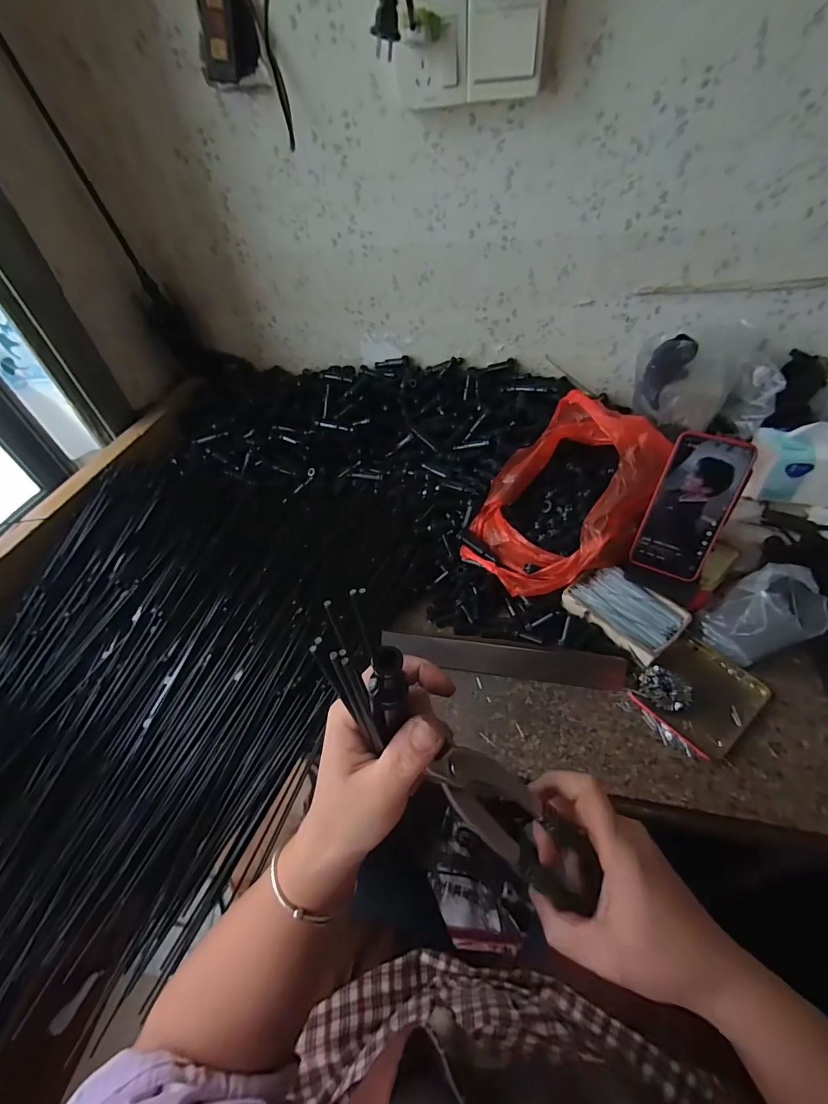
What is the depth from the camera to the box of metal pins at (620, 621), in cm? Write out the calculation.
Opposite edges: (582, 578), (673, 643)
Actual size across the line of sight ≈ 13.7 cm
Size in pixels = √((673 - 582)² + (643 - 578)²) = 112 px
Focal length ≈ 430 px
Depth = focal length · actual size / size in pixels = 430 · 13.7 / 112 = 52.6 cm
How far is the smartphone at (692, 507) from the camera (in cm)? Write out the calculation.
Opposite edges: (721, 436), (661, 575)
Actual size across the line of sight ≈ 17.5 cm
Size in pixels = √((721 - 661)² + (575 - 436)²) = 151 px
Depth = focal length · actual size / size in pixels = 430 · 17.5 / 151 = 49.8 cm
